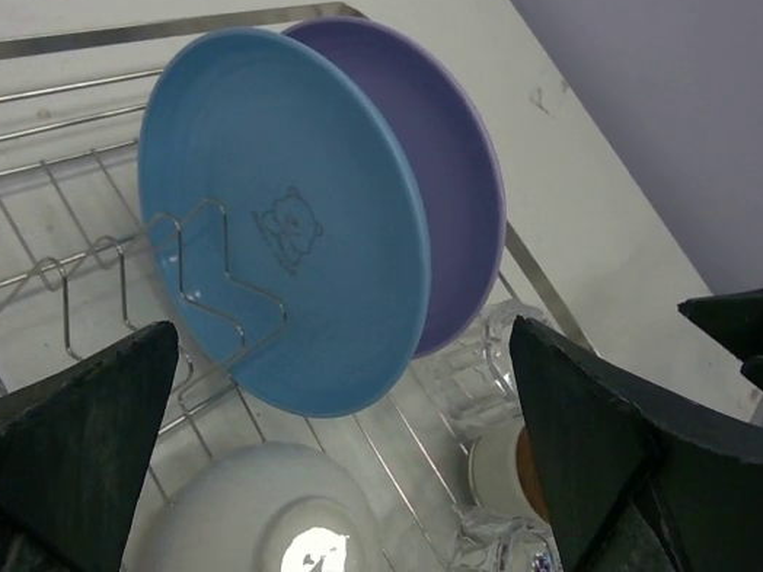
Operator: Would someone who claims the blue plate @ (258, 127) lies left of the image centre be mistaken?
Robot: no
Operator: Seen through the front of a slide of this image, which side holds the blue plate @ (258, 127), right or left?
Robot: left
